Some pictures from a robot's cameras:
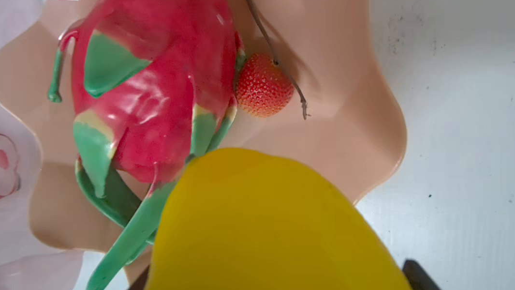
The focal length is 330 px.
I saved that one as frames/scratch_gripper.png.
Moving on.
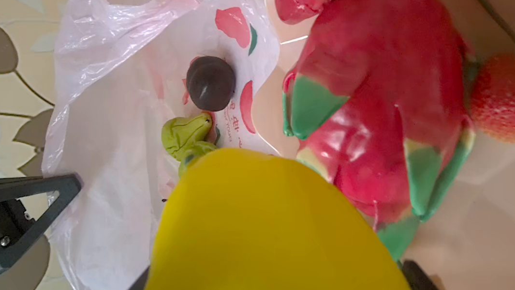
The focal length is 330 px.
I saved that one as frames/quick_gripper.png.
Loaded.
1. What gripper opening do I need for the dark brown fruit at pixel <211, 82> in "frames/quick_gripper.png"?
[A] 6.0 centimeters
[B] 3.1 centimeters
[A]
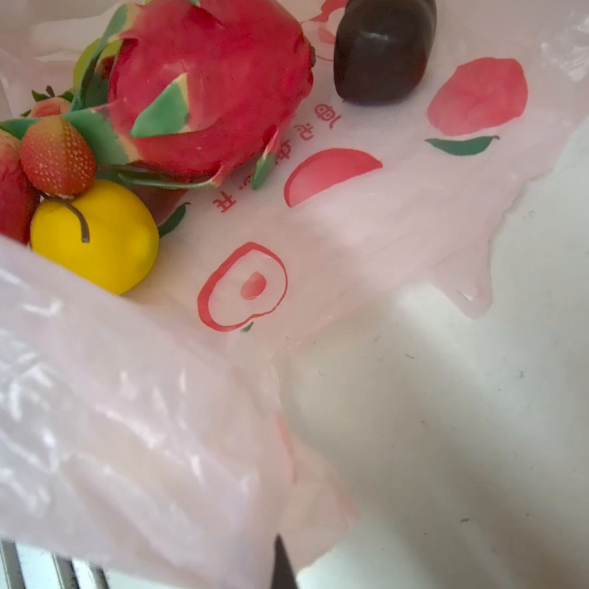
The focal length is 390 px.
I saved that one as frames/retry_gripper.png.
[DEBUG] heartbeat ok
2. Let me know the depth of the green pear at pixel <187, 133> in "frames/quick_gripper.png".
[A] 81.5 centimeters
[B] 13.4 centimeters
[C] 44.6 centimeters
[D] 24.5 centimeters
[C]
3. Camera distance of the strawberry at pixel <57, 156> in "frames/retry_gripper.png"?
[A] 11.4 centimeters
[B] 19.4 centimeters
[B]
